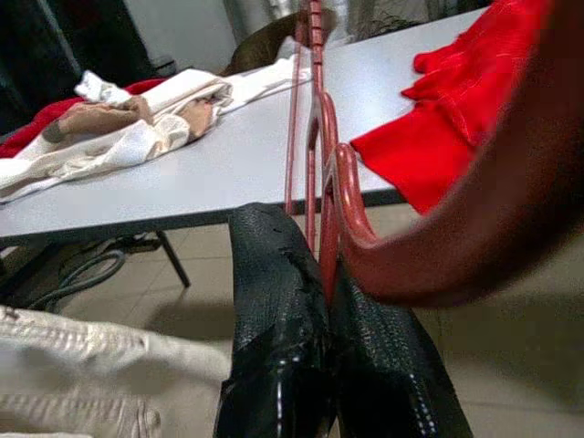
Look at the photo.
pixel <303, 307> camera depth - 0.060 metres
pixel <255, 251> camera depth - 0.074 metres
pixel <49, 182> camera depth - 0.564 metres
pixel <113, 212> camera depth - 0.413 metres
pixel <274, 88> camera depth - 0.676 metres
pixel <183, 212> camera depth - 0.361 metres
